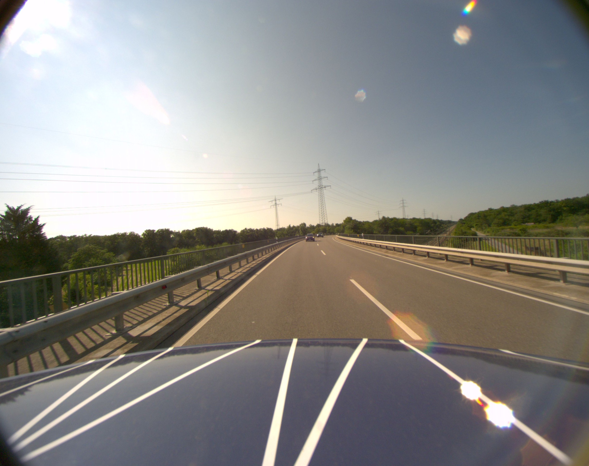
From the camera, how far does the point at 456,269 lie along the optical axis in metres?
7.88

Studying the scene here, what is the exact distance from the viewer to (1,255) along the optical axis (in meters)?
20.5

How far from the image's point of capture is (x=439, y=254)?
8933mm

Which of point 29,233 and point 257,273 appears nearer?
point 257,273

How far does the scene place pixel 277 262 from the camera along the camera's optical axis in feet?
40.9

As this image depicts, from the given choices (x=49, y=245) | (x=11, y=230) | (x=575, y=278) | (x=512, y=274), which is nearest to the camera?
(x=575, y=278)

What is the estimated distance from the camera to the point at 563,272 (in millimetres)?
4718

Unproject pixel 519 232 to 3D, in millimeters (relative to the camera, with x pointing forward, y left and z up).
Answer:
(73388, -79303, 1059)

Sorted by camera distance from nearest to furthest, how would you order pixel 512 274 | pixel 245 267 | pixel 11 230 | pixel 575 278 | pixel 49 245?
pixel 575 278 < pixel 512 274 < pixel 245 267 < pixel 11 230 < pixel 49 245

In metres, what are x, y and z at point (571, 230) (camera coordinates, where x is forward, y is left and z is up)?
(64.16, -85.60, 1.37)

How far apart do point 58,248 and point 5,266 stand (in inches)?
158

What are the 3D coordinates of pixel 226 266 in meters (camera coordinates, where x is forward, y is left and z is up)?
(7.40, 2.48, -1.12)

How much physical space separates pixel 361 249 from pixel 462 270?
36.8 ft

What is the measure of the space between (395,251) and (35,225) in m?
36.6

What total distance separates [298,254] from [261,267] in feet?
20.8

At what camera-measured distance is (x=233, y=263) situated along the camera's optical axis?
8.13 metres

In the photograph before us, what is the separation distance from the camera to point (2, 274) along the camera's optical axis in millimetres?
20520

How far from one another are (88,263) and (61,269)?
50.7 m

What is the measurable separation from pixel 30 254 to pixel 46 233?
354cm

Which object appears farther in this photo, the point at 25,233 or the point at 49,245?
the point at 49,245

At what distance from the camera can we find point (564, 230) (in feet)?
213

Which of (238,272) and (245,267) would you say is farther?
(245,267)

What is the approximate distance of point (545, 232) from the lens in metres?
68.3
